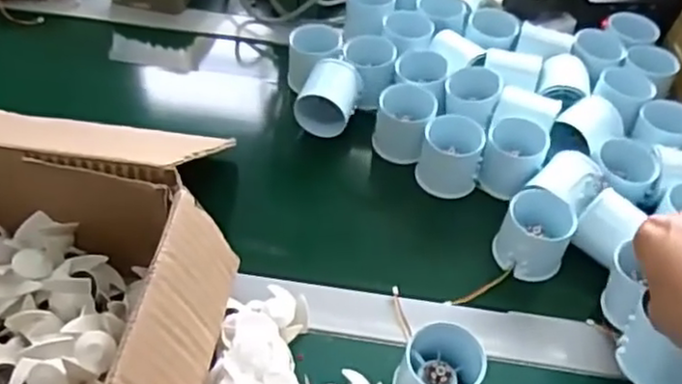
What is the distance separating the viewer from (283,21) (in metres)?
0.759

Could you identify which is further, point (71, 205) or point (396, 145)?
point (396, 145)

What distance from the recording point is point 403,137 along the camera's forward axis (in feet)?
2.067

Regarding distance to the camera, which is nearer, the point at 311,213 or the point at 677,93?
the point at 677,93

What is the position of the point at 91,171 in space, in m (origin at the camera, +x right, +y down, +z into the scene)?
(-0.156, -0.013, 0.424)

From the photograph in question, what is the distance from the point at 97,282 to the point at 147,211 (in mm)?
70

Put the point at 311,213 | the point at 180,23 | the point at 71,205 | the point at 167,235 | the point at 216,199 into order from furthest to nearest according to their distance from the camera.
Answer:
1. the point at 311,213
2. the point at 180,23
3. the point at 216,199
4. the point at 71,205
5. the point at 167,235

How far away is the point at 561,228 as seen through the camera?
53.5 centimetres

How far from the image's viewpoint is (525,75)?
2.147 ft

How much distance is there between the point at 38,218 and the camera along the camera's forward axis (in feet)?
1.518

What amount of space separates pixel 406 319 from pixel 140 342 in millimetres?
222

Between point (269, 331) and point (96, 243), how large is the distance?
0.140 metres

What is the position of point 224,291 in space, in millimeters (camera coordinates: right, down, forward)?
(-75, 65, 440)

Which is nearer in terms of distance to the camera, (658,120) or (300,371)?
(300,371)

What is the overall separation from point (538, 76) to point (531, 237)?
7.94 inches

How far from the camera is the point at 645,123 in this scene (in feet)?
2.041

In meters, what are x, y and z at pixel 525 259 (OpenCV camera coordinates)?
(0.144, 0.052, 0.531)

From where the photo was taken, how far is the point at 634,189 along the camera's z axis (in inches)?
22.66

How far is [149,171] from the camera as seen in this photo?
426mm

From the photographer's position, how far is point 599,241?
0.536 m

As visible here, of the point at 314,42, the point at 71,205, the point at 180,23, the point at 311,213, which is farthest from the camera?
the point at 311,213

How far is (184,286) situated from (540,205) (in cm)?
29.4

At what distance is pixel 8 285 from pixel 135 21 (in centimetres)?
43.4
